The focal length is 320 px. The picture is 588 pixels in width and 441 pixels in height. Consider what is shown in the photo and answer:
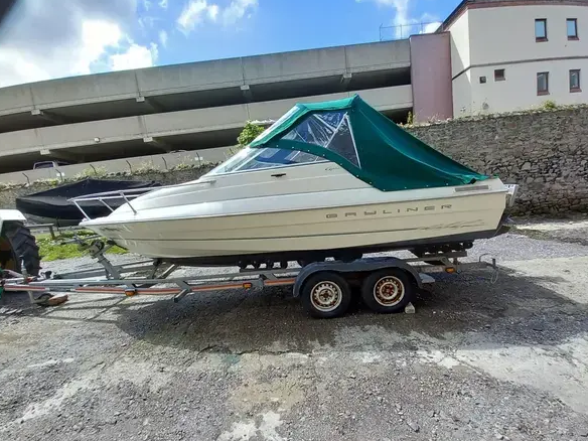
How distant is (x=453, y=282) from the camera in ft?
14.2

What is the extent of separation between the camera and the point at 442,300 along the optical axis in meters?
3.75

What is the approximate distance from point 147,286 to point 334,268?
7.45ft

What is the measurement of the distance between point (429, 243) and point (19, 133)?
85.9 ft

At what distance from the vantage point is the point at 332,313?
3.41 m

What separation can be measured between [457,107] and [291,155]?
20.4 metres

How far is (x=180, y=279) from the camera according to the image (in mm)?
3666

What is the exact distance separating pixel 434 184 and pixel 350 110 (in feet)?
3.96

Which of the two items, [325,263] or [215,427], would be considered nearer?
[215,427]

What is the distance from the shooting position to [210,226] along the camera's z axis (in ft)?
11.4

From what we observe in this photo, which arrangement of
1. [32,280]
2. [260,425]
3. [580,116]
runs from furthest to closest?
[580,116], [32,280], [260,425]

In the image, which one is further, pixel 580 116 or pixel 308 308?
pixel 580 116

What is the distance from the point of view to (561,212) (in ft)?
32.5

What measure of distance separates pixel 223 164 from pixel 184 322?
6.17 feet

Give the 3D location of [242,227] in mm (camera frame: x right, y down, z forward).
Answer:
(-559, 72, 3456)

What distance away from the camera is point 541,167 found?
9.93 meters

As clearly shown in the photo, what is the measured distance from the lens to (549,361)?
2432 millimetres

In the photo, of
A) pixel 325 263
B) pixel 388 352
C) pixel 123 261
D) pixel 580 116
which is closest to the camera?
pixel 388 352

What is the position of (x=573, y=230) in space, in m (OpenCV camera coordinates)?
(6.74, 0.23, 7.58)

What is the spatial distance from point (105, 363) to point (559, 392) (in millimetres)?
3617

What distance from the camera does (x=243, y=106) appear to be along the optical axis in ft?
65.1

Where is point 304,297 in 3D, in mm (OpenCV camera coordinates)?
(114, 821, 3373)

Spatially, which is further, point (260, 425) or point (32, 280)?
point (32, 280)
